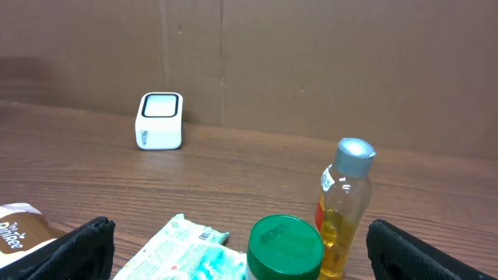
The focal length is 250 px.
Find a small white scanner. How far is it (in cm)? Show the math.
Location: (158, 123)
Endpoints: (135, 121), (181, 121)
Span in pixels = 181 − 135 = 46 px
True span ≈ 8.9 cm
Depth = focal length × true span / span in pixels = 250 × 8.9 / 46 = 48.4 cm
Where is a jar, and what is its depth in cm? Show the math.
Location: (285, 245)
Endpoints: (248, 247), (323, 247)
Span in pixels = 323 − 248 = 75 px
True span ≈ 6.1 cm
Depth = focal length × true span / span in pixels = 250 × 6.1 / 75 = 20.3 cm
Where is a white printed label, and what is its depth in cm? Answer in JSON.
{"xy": [327, 181], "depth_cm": 22.9}
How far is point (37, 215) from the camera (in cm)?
32.1
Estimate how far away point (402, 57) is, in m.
0.51
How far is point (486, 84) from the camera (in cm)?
50.5
